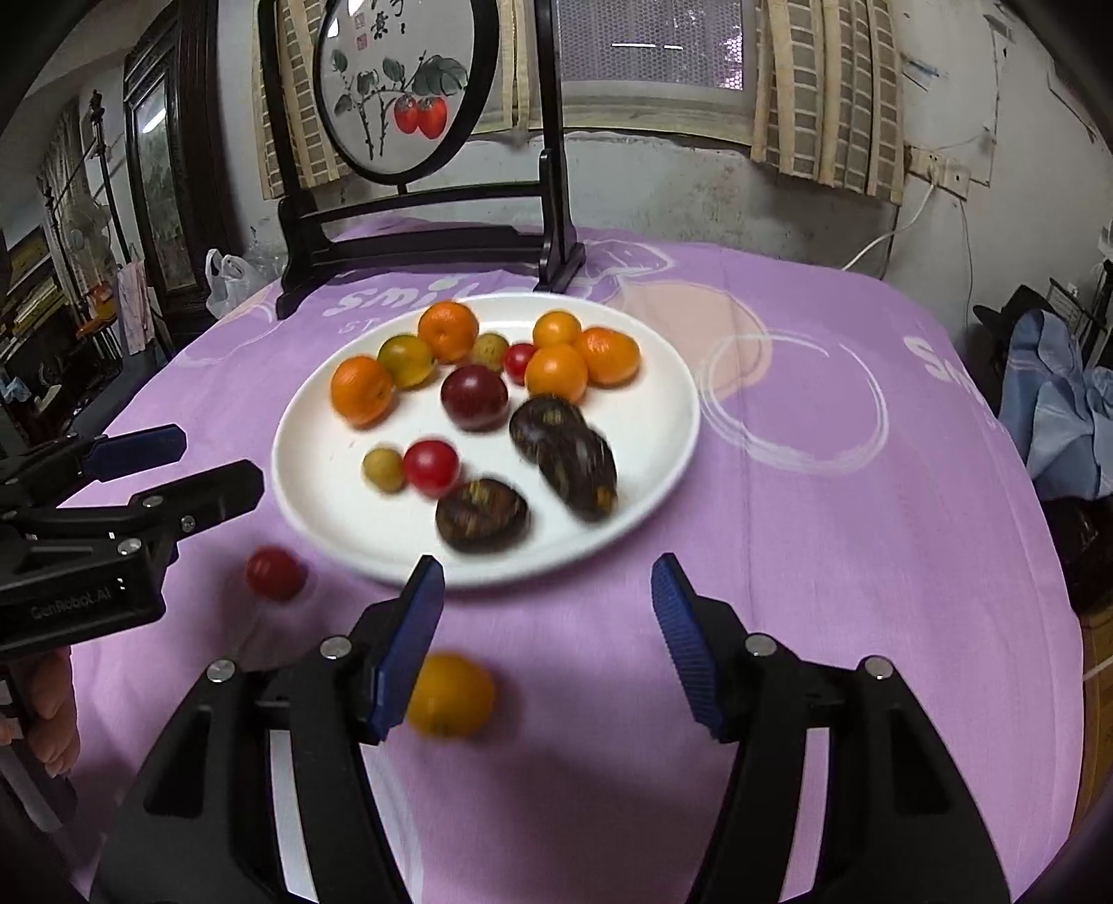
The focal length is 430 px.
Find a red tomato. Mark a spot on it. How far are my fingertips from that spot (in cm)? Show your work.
Where the fingertips would meet: at (554, 572), depth ~ 12.9 cm
Red tomato: at (430, 462), depth ~ 20.8 cm
Ahead = object depth - fingertip depth = 20.8 - 12.9 = 7.9 cm
Right of the fingertips ~ -6.1 cm
Down from the fingertips ~ -3.2 cm
Distance = sqrt(ahead**2 + right**2 + down**2) = sqrt(7.9**2 + (-6.1)**2 + (-3.2)**2) = 10.5 cm
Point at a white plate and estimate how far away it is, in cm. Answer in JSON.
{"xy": [380, 535], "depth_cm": 20.5}
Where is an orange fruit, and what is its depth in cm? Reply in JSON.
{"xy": [450, 327], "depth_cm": 29.1}
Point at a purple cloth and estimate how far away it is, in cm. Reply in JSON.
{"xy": [855, 500], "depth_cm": 19.9}
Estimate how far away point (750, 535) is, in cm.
19.8
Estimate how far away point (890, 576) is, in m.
0.164
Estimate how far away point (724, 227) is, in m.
0.842
